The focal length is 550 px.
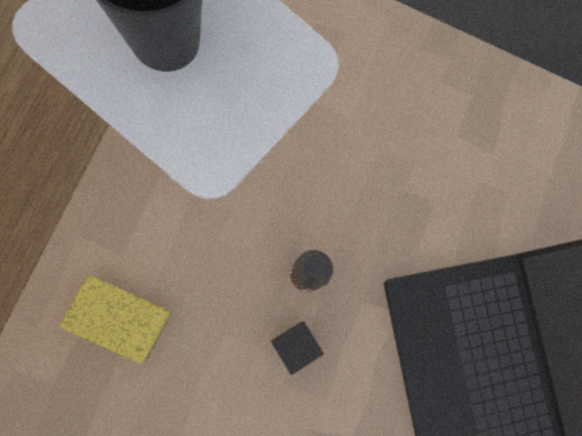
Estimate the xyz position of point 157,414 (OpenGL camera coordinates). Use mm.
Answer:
(-171, -257, -730)

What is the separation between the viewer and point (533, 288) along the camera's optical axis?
0.771m

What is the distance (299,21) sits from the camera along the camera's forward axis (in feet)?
1.725

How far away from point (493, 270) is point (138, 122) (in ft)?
1.792

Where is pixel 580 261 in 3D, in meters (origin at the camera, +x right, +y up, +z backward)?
(0.389, -0.059, -0.702)

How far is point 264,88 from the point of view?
511mm

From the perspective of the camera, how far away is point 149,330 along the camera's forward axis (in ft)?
2.351

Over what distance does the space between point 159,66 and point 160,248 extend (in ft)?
1.092

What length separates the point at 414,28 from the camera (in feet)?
2.831

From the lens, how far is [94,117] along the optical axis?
1.356 metres

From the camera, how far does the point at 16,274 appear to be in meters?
1.302

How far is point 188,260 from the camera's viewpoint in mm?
770

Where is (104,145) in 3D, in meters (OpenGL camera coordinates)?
(-0.256, 0.101, -0.791)

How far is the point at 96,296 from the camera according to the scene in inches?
28.33
